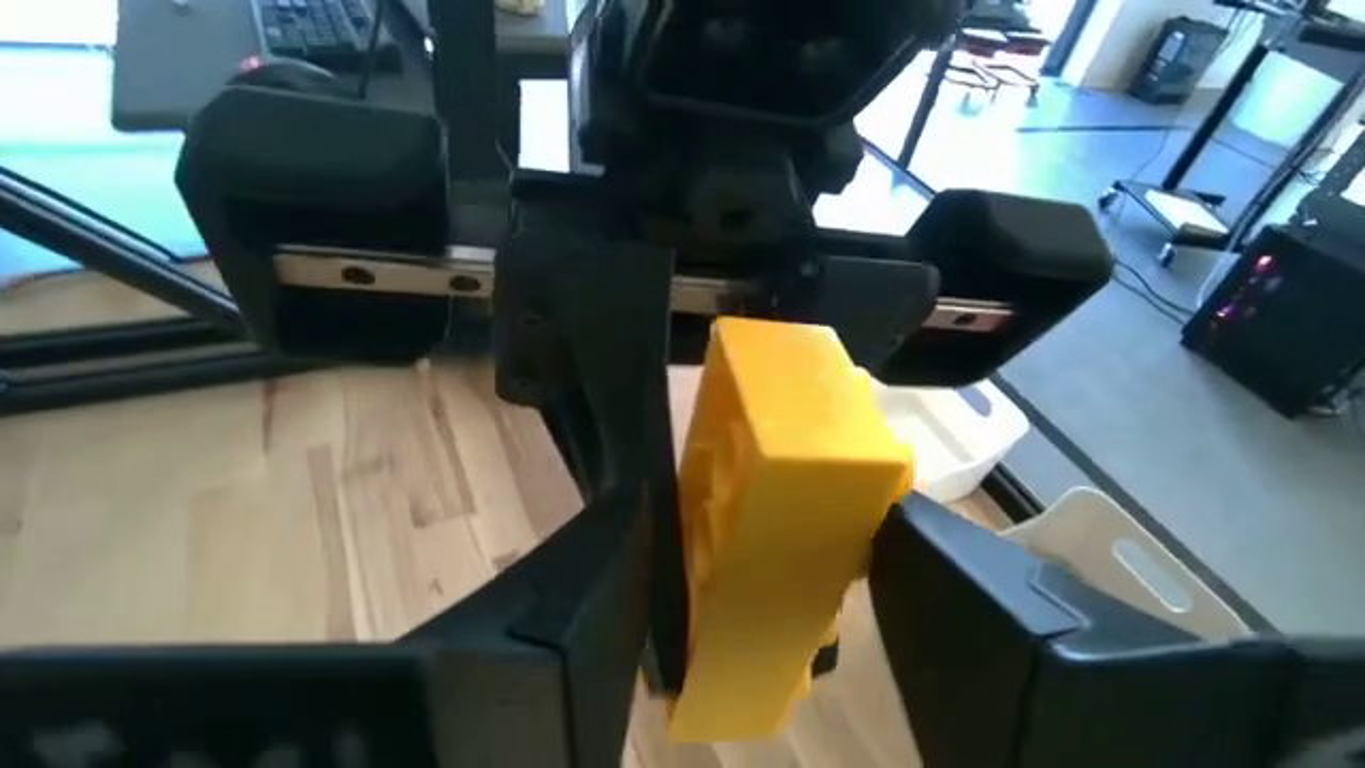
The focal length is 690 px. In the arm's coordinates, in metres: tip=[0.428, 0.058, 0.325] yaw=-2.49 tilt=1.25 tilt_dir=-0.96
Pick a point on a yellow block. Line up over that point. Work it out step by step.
Yellow block: at (794, 476)
Where the gripper would land: (761, 502)
Offset right in the picture ≈ 0.000 m
Offset up in the picture ≈ -0.011 m, ignoring height (the point only appears above the landing spot because of the viewpoint)
Picture right, in the arm's axes = (cos(yaw), sin(yaw)) = (cos(-2.49), sin(-2.49)) = (-0.795, -0.606)
Picture up, in the arm's axes = (-sin(yaw), cos(yaw)) = (0.606, -0.795)
Move = offset right · picture right + offset up · picture up = 0.000 · (-0.795, -0.606) + (-0.011) · (0.606, -0.795) = (-0.007, 0.009) m
Goal = tip + move = (0.428, 0.058) + (-0.007, 0.009) = (0.421, 0.067) m
Length of the move = √((-0.007)² + 0.009²) = 0.011 m
Already lined up (within 0.02 m)? 0.011 < 0.02, so yes
